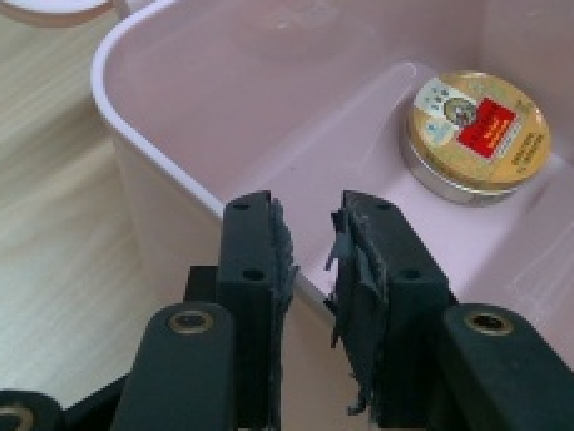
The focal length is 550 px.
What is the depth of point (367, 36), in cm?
26.5
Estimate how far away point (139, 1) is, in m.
0.14
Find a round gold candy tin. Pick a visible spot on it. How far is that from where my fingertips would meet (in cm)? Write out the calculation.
Where the fingertips would meet: at (306, 249), depth ≈ 11.4 cm
Round gold candy tin: at (477, 141), depth ≈ 26.2 cm
Ahead = object depth − fingertip depth = 26.2 − 11.4 = 14.8 cm
Right of the fingertips ≈ 9.5 cm
Down from the fingertips ≈ -4.2 cm
Straight-line distance = √(ahead² + right² + down²) = √(14.8² + 9.5² + (-4.2)²) = 18.1 cm
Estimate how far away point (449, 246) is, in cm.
26.1
